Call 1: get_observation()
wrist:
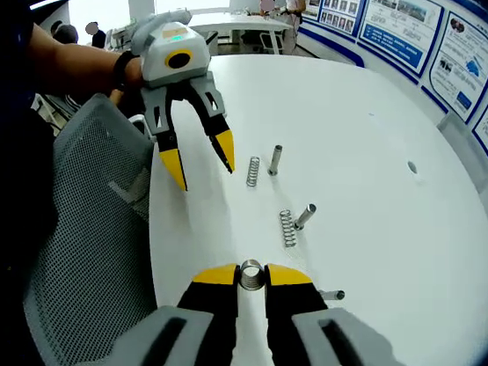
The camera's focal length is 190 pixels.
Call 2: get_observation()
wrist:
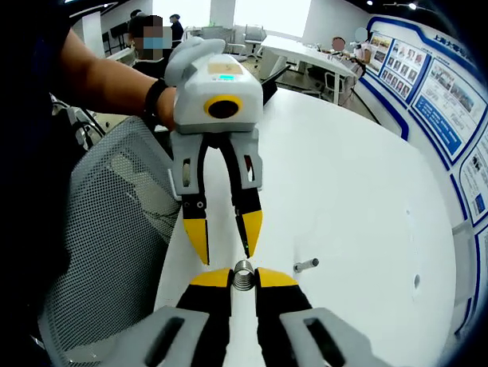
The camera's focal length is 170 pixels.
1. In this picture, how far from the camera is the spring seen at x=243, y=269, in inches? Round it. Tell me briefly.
Approximately 4 inches.
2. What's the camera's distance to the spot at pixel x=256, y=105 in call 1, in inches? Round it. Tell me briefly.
Around 16 inches.
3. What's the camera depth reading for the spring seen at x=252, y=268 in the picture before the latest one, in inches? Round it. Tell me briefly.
Around 5 inches.
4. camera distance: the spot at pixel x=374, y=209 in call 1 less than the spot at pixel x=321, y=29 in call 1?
yes
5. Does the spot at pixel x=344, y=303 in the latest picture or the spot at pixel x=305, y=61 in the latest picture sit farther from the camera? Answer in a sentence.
The spot at pixel x=305, y=61 in the latest picture is the more distant one.
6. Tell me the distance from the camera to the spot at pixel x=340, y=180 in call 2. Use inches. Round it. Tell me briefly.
Depth: 13 inches.
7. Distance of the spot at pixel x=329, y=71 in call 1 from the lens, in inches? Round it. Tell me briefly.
About 24 inches from the camera.
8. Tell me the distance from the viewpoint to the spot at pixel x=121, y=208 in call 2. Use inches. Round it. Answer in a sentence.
I'd say 7 inches.
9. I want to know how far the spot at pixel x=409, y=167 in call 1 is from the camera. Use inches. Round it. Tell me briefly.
Maybe 13 inches.
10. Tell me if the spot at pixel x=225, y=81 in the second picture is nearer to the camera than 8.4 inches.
yes
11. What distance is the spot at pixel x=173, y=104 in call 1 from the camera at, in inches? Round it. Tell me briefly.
Looks like 17 inches.
